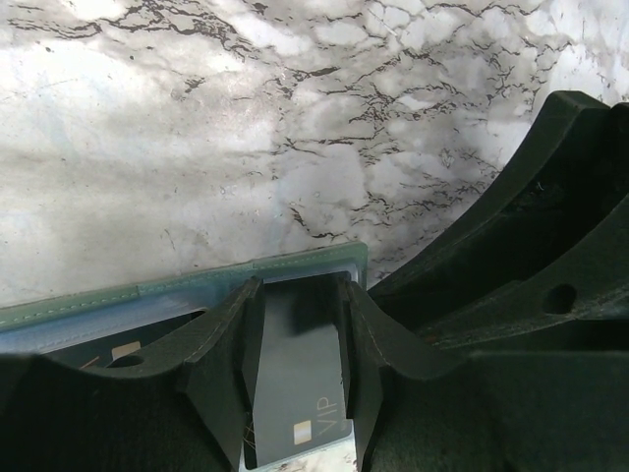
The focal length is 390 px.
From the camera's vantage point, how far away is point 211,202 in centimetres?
14.2

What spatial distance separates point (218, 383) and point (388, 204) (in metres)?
0.13

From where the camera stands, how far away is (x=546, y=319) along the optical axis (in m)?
0.10

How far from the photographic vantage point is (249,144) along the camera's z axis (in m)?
0.14

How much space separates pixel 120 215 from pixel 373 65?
0.12 m

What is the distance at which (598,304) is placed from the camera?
0.09 meters

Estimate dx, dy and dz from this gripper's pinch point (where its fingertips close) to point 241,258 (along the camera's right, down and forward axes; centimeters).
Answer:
(-2.4, -1.2, 0.5)

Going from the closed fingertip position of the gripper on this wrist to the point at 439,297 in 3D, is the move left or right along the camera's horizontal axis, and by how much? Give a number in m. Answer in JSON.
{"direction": "right", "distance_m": 0.057}

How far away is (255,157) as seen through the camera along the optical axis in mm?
146

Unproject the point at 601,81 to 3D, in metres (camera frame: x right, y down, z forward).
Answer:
(0.194, -0.109, 0.260)

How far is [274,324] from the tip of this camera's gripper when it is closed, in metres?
0.03

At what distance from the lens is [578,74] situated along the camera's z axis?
9.59 inches

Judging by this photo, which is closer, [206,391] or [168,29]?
[206,391]

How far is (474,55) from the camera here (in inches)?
7.56

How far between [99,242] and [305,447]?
0.446ft

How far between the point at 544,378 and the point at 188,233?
0.13 m

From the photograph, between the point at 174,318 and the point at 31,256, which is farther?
the point at 174,318

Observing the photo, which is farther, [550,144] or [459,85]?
[459,85]

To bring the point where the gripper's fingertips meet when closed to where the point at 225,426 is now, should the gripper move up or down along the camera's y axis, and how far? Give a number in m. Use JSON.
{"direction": "down", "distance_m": 0.025}

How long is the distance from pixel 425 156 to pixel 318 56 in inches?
2.93

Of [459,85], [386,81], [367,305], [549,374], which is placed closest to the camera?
[549,374]

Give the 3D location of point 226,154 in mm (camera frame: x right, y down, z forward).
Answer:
(-33, -31, 140)

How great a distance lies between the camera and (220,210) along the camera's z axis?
14.5cm

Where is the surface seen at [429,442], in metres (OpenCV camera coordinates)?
(0.014, 0.025, 0.047)

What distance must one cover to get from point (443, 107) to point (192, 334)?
162mm

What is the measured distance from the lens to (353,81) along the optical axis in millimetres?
160

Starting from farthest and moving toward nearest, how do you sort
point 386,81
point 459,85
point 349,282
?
point 459,85 → point 386,81 → point 349,282
